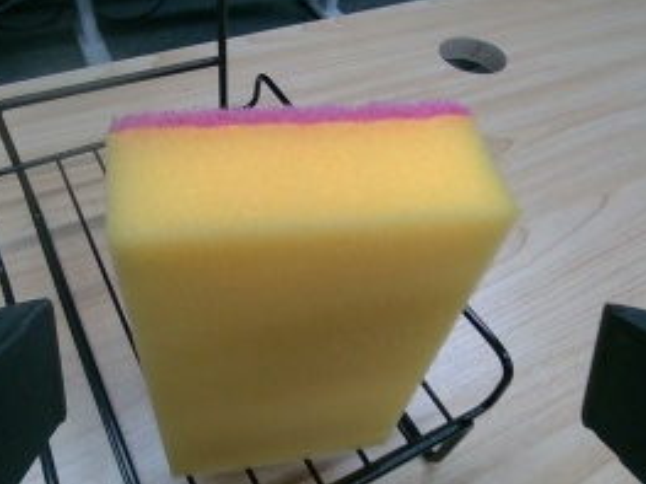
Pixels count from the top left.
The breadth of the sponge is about 67 mm.
